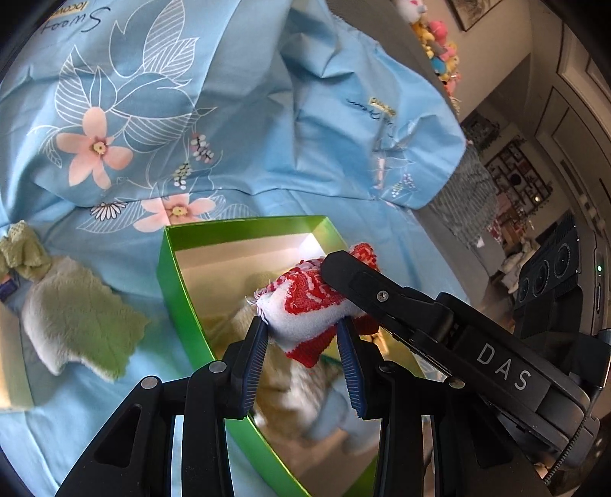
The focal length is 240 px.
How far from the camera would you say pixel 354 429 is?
5.76 inches

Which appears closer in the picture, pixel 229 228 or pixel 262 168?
pixel 229 228

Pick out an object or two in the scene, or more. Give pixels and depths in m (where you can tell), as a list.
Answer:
- rolled red-and-white cloth [309,306]: 0.108 m
- green box [179,298]: 0.150 m
- pale green fluffy cloth [80,317]
- blue floral sheet [228,114]: 0.224 m

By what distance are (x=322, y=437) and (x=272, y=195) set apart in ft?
1.16

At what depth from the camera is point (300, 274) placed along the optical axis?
11.0cm

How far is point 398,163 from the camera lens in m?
0.53

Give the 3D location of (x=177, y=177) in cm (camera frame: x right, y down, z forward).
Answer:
(-16.3, -10.9, 26.1)

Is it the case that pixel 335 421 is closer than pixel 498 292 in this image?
Yes

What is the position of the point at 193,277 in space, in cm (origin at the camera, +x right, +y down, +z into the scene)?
(-11.0, 1.6, 21.7)

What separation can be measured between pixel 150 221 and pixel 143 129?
11.1 cm

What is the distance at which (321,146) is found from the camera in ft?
1.28

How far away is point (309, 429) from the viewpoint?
14.1 cm

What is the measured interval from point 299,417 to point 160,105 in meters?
0.29

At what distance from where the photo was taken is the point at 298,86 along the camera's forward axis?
291 millimetres

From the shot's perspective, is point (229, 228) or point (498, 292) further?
point (498, 292)

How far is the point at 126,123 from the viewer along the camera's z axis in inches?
5.71

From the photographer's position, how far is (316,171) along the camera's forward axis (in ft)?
1.35

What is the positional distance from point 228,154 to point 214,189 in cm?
5.5
